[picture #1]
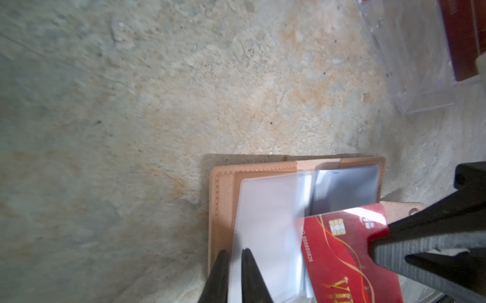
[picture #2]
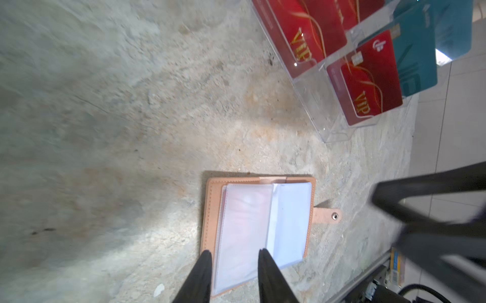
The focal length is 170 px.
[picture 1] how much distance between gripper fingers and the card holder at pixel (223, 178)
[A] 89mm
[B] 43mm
[B]
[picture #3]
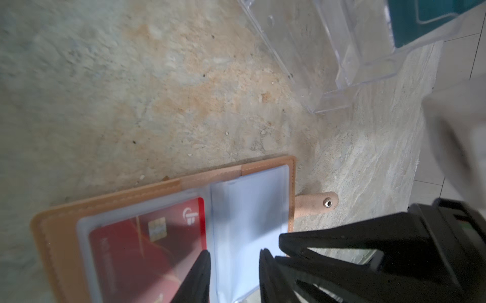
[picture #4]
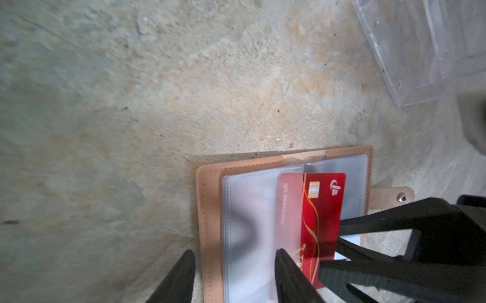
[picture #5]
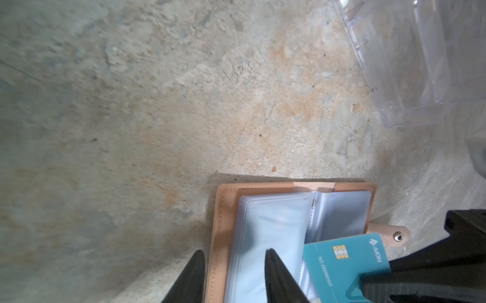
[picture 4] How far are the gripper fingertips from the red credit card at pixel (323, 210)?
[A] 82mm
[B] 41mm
[A]
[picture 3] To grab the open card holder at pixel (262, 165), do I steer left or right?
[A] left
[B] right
[B]
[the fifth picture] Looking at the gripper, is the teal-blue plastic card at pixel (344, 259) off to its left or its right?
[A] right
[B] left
[A]
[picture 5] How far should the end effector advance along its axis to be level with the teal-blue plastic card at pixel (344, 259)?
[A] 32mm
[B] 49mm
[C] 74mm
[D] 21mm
[D]
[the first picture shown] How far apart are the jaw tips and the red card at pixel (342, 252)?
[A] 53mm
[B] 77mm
[B]
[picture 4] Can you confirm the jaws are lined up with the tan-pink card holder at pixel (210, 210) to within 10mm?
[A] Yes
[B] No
[B]
